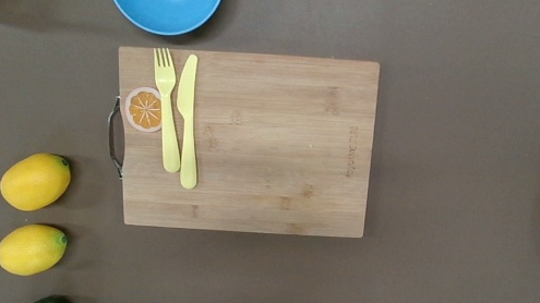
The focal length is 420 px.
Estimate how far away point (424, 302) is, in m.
0.618
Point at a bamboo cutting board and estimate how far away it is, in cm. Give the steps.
Position in the image: (286, 121)
Edge pixels: (124, 134), (370, 150)
Size in the image = sqrt((370 - 124)^2 + (150 - 134)^2) = 247 px
True size: about 32.2 cm
Depth = focal length * true size / size in the image = 420 * 32.2 / 247 = 54.8 cm
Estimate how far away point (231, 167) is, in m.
0.562
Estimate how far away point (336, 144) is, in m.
0.555
